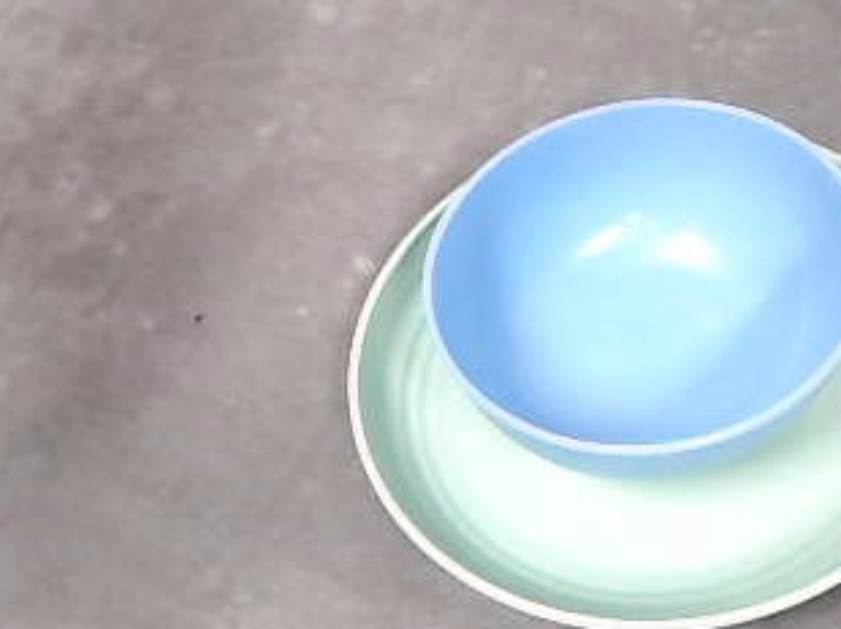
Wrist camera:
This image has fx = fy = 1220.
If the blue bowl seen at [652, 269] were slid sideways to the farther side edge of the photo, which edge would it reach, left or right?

Left

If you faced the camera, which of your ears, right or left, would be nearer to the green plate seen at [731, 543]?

Left

